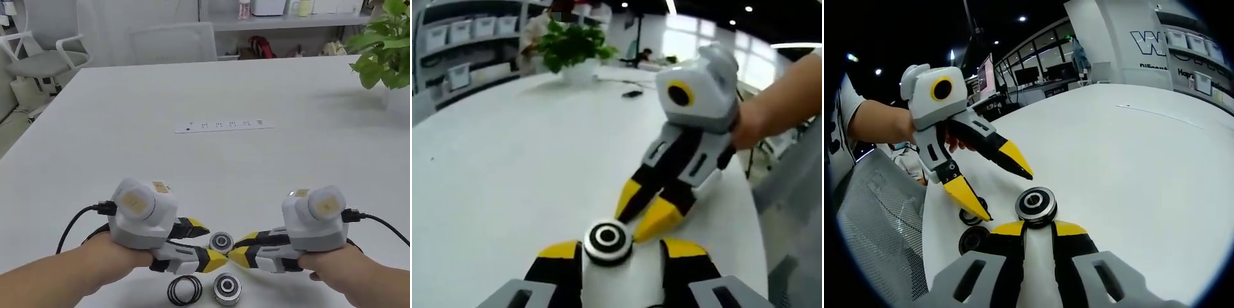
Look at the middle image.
- Can you estimate how far the spot at pixel (715, 79) is from the wheel located at (608, 240) (centimeters)? Round it. Just the number.
= 17
- Is it the wheel located at (608, 240) or the spot at pixel (764, 163) that's farther from the camera?
= spot at pixel (764, 163)
- How far does the camera sit from the spot at pixel (696, 220) (centimeters)? Round it. Just the number.
= 18
- Can you see whether the spot at pixel (525, 86) or the spot at pixel (527, 223) is farther from the camera?
= spot at pixel (525, 86)
- How far off is the spot at pixel (715, 79) from whoever took this picture (centimeters)? Round it. Just the number.
= 13
- The spot at pixel (527, 223) from the spot at pixel (635, 182), distance (centimeters)? Round it. Just the number.
= 12
- what's the real distance the spot at pixel (696, 220) to the spot at pixel (525, 86)
Give it in centimeters. Round it. Just the number.
= 91
- distance from camera to the spot at pixel (635, 182) (centimeters)? Round it. Just the number.
= 18
